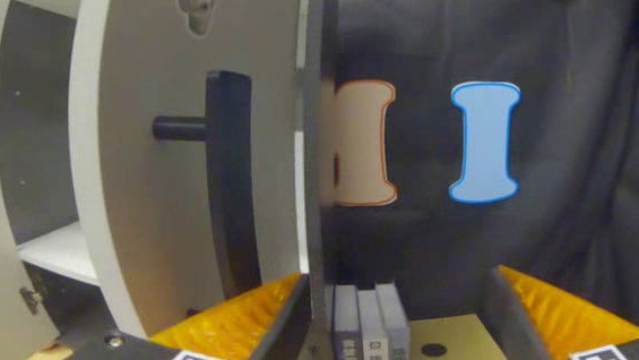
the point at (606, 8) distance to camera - 59.2 centimetres
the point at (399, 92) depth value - 75.7 centimetres
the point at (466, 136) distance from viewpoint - 75.0 centimetres
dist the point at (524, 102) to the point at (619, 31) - 35.2 centimetres
